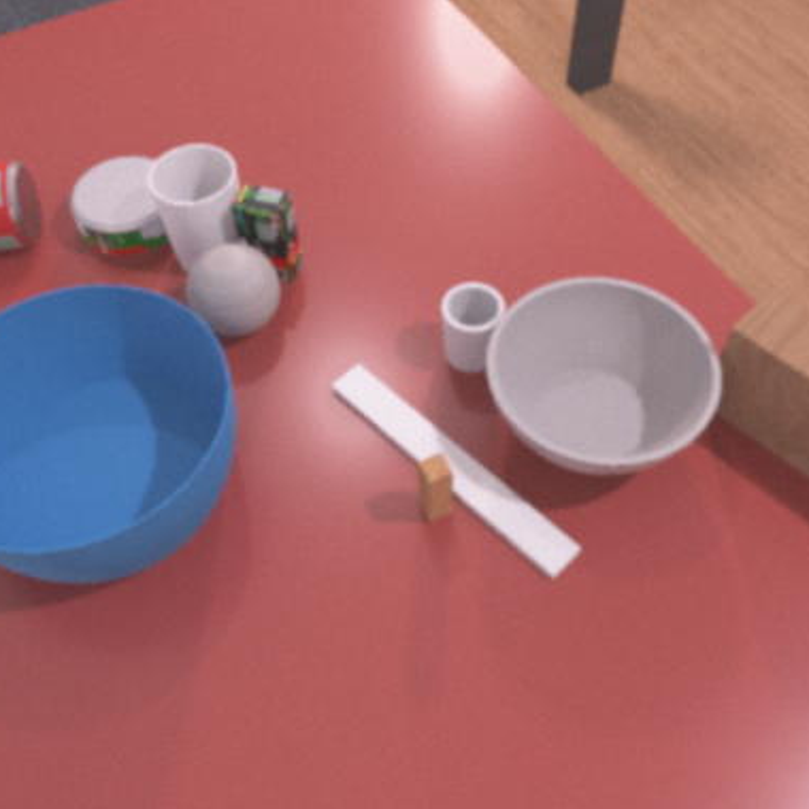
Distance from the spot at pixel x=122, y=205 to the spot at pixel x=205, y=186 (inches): 2.6
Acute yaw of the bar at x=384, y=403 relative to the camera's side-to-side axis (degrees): 46
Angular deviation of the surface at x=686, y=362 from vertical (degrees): 24
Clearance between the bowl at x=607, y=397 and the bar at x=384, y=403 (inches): 1.2
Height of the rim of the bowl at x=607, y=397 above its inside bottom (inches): 2.3
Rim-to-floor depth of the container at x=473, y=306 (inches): 1.8
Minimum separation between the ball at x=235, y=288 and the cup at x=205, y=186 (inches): 0.5
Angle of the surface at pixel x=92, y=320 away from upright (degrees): 8
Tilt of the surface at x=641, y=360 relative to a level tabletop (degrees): 55
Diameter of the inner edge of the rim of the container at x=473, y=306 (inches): 1.4
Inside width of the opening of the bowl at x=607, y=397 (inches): 5.5
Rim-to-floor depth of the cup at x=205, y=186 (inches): 2.9
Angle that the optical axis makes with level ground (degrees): 56
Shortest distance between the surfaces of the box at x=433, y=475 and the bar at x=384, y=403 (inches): 0.2
